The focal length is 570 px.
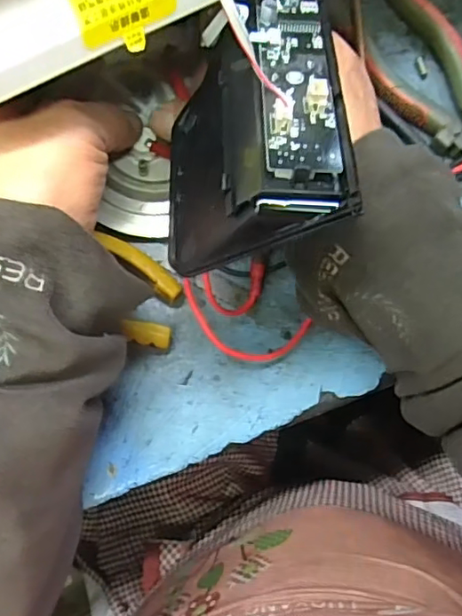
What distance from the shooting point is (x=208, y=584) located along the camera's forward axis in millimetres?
363

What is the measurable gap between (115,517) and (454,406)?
1.279 ft

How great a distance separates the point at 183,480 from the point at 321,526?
0.609ft

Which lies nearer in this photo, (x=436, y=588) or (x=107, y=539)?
(x=436, y=588)

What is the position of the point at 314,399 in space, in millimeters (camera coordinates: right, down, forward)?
(47, 53, 323)

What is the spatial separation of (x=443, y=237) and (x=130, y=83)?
19.6 centimetres

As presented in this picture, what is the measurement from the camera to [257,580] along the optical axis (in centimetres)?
34.3

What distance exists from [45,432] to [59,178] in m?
0.106

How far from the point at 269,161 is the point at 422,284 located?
0.285 ft

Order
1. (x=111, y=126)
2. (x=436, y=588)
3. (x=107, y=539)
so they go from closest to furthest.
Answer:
(x=111, y=126), (x=436, y=588), (x=107, y=539)

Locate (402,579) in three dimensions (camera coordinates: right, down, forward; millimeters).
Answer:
(104, 165, 338)

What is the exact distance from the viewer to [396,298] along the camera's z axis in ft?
0.825

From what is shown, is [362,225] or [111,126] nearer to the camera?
[362,225]

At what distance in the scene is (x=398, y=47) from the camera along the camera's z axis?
1.238 feet

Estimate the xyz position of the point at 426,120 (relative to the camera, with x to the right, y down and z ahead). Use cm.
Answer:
(11.6, -11.0, 35.3)

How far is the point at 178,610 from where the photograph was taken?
0.355m

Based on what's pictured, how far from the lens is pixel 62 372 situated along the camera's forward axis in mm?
239

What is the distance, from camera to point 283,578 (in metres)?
0.339

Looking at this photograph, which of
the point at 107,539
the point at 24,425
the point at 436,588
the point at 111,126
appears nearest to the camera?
the point at 24,425

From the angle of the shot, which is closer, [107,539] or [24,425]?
[24,425]

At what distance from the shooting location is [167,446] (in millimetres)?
315

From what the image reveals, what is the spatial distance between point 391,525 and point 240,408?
0.162 meters

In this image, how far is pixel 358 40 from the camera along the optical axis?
357 mm
